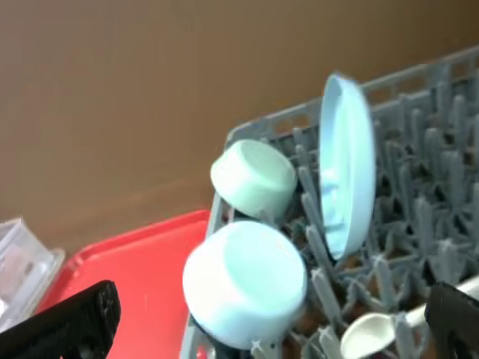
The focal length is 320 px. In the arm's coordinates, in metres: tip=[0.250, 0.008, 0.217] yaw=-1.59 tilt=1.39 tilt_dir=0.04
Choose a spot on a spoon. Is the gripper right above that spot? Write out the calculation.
Spoon: pixel (374, 334)
Where the gripper would land: below the image
Error right in the image: about 0.021 m
Error up in the image: about 0.083 m
Image right, in the arm's axes = (cos(yaw), sin(yaw)) = (cos(-1.59), sin(-1.59)) = (-0.019, -1.000)
Image up, in the arm's axes = (-sin(yaw), cos(yaw)) = (1.000, -0.019)
Move = error right * image right + error up * image up = 0.021 * (-0.019, -1.000) + 0.083 * (1.000, -0.019) = (0.083, -0.023) m
Goal = tip + move = (0.250, 0.008) + (0.083, -0.023) = (0.333, -0.015) m
Distance to move = sqrt(0.083^2 + (-0.023)^2) = 0.086 m
Lined up (within 0.02 m)? 0.086 >= 0.02, so no
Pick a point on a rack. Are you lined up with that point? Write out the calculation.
Rack: pixel (476, 189)
Where the gripper would land: below the image
Error right in the image: about 0.143 m
Error up in the image: about 0.177 m
Image right, in the arm's axes = (cos(yaw), sin(yaw)) = (cos(-1.59), sin(-1.59)) = (-0.019, -1.000)
Image up, in the arm's axes = (-sin(yaw), cos(yaw)) = (1.000, -0.019)
Move = error right * image right + error up * image up = 0.143 * (-0.019, -1.000) + 0.177 * (1.000, -0.019) = (0.174, -0.146) m
Goal = tip + move = (0.250, 0.008) + (0.174, -0.146) = (0.424, -0.138) m
Distance to move = sqrt(0.174^2 + (-0.146)^2) = 0.227 m
Lined up (within 0.02 m)? 0.227 >= 0.02, so no
